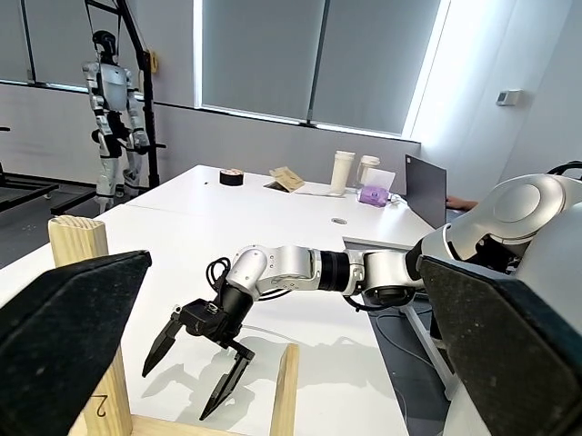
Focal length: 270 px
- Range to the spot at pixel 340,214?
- About 101.8cm.
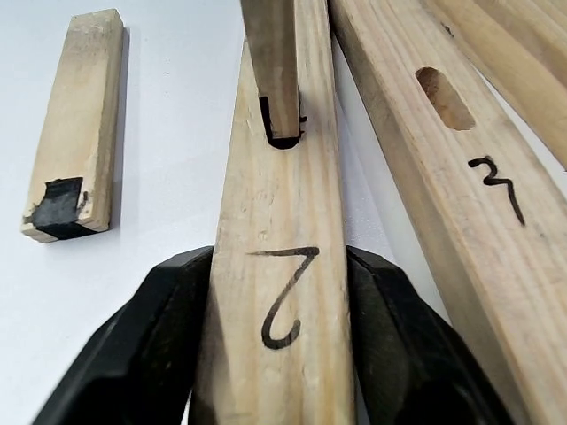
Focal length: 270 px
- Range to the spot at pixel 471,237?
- About 8.3cm.
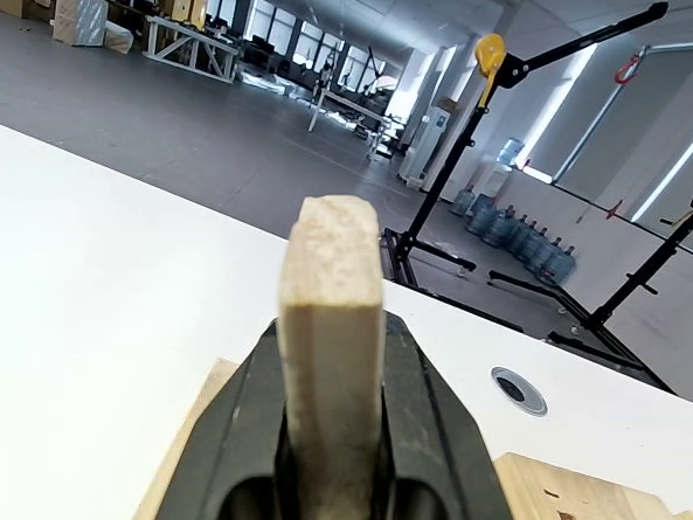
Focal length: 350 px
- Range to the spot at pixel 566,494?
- About 20.8cm.
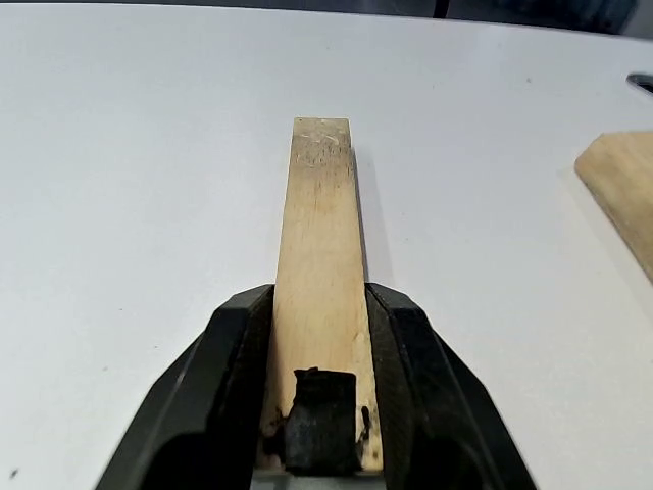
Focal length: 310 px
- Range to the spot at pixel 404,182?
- About 14.4cm.
